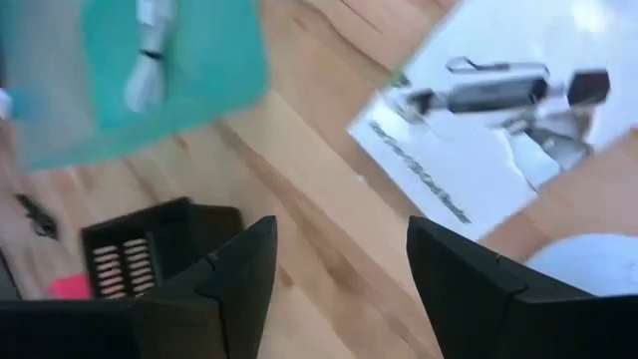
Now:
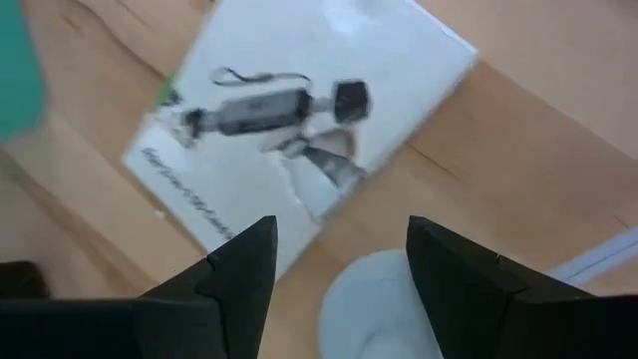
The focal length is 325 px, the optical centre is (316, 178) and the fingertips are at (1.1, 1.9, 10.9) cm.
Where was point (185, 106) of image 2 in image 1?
[413, 88]
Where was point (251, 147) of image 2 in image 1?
[478, 123]
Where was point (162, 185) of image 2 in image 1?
[383, 152]
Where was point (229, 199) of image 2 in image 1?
[448, 167]
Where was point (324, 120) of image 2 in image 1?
[556, 103]
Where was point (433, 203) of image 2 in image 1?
out of view
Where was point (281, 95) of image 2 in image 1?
[517, 80]
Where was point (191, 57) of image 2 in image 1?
[426, 47]
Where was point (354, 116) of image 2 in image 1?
[589, 100]
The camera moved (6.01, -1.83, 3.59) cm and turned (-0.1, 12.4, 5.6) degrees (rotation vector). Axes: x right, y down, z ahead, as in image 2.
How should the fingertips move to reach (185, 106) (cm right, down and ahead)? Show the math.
In image 1: (413, 88)
Lens distortion: small
Corrected for the turn = (413, 88) rotated by (0.1, -12.4, -5.6) degrees = (331, 85)
Shift in x = 331 - 185 = 146 px
Pixels from centre = 331 - 316 = 15 px
Depth = (focal length * move right - pixels from centre * move ahead) / shift = (325 * 6.01 - 15 * 3.59) / 146 = (1953.25 - 53.85) / 146 = 1899.4 / 146 = 13.0 cm
Right of the camera = (x - centre x) * depth / focal length = (185 - 316) * 13.0 / 325 = -5.2 cm
Down from the camera = (y - centre y) * depth / focal length = (106 - 178) * 13.0 / 325 = -2.9 cm
Offset = (right, down, depth) - fingertips = (-5.2, -2.9, 13.0) - (1.1, 1.9, 10.9) = (-6.3, -4.8, 2.1) cm
Between the fingers? no
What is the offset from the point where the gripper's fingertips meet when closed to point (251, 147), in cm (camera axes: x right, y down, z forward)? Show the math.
In image 1: (478, 123)
Lens distortion: small
Corrected for the turn = (478, 123) rotated by (0.1, -12.4, -5.6) degrees = (392, 115)
Shift in x = 392 - 251 = 141 px
Pixels from centre = 392 - 316 = 76 px
Depth = (focal length * move right - pixels from centre * move ahead) / shift = (325 * 6.01 - 76 * 3.59) / 141 = (1953.25 - 272.84) / 141 = 1680.41 / 141 = 11.9 cm
Right of the camera = (x - centre x) * depth / focal length = (251 - 316) * 11.9 / 325 = -2.4 cm
Down from the camera = (y - centre y) * depth / focal length = (147 - 178) * 11.9 / 325 = -1.1 cm
Offset = (right, down, depth) - fingertips = (-2.4, -1.1, 11.9) - (1.1, 1.9, 10.9) = (-3.5, -3.0, 1.0) cm
Between the fingers? no
